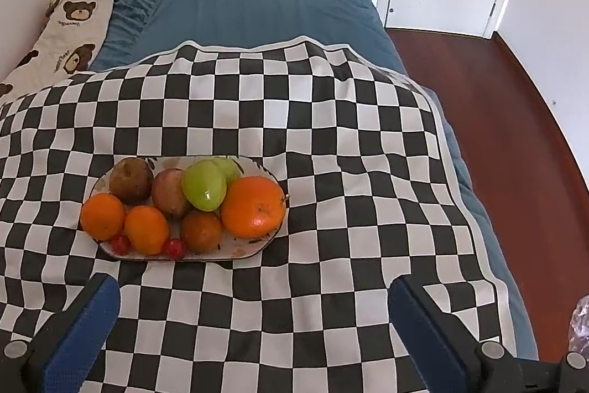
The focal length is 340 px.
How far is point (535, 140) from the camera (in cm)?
133.0
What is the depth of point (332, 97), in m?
0.51
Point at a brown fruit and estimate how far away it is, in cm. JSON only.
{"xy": [202, 229], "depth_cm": 40.6}
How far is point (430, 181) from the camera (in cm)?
47.3
